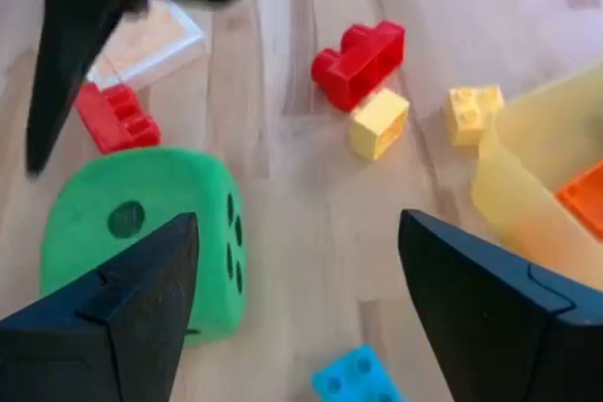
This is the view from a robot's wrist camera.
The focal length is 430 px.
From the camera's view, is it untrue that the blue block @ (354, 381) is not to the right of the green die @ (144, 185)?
yes
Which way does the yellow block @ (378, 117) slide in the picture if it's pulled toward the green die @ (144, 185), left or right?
left
